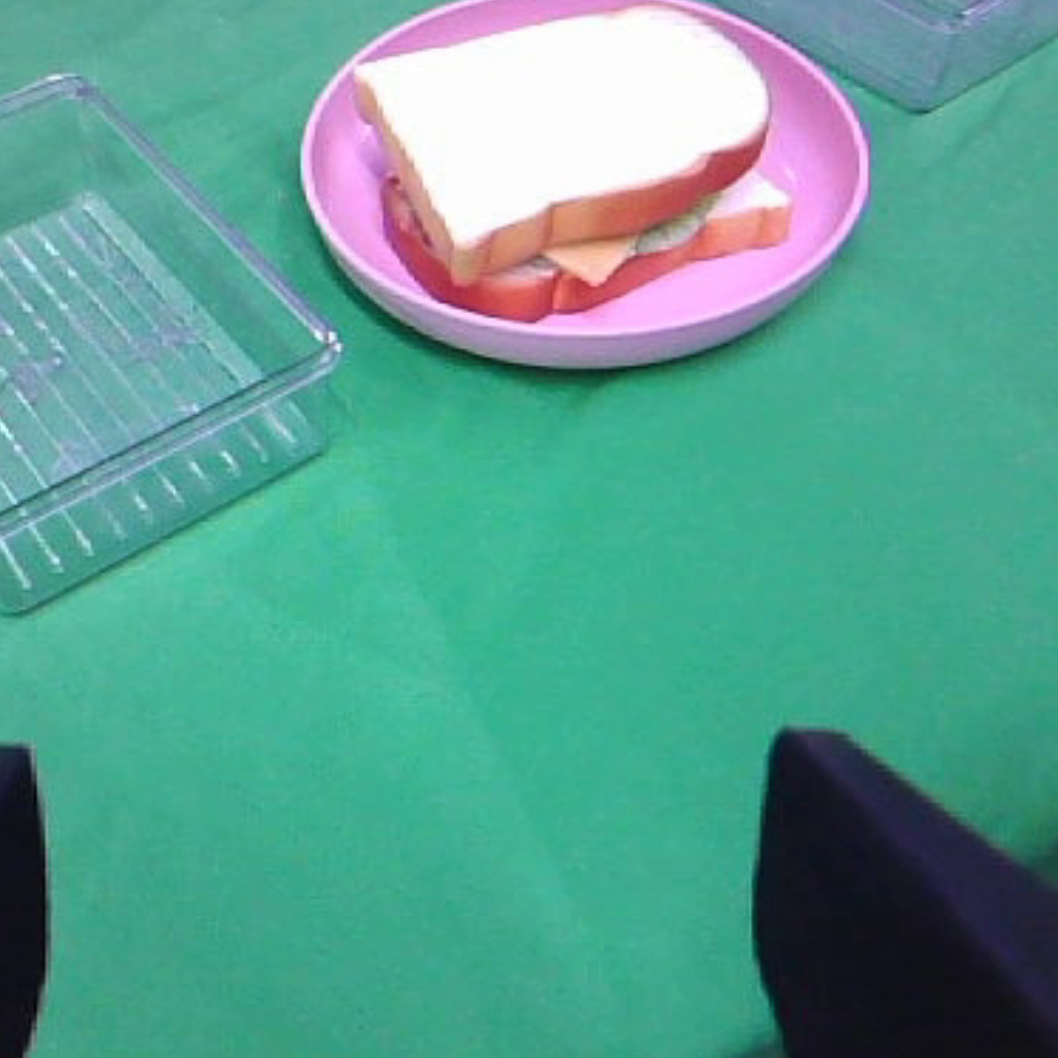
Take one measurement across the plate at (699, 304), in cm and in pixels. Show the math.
Actual span ≈ 20.6 cm
Opposite edges: (302, 177), (866, 177)
Span in pixels = 866 - 302 = 564 px
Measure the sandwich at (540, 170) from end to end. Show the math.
Actual span ≈ 13.9 cm
Opposite edges: (384, 205), (769, 121)
Span in pixels = √((769 - 384)² + (205 - 121)²) = 394 px
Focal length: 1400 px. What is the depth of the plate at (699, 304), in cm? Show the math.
Depth = focal length × actual span / span in pixels = 1400 × 20.6 / 564 = 51.1 cm
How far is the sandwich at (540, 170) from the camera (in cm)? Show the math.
Depth = focal length × actual span / span in pixels = 1400 × 13.9 / 394 = 49.4 cm
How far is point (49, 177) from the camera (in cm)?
55.2
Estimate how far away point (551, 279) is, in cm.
49.5
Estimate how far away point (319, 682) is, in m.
0.41
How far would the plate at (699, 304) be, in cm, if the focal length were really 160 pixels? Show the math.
Depth = focal length × actual span / span in pixels = 160 × 20.6 / 564 = 5.8 cm
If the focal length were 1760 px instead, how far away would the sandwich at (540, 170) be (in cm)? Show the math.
Depth = focal length × actual span / span in pixels = 1760 × 13.9 / 394 = 62.1 cm
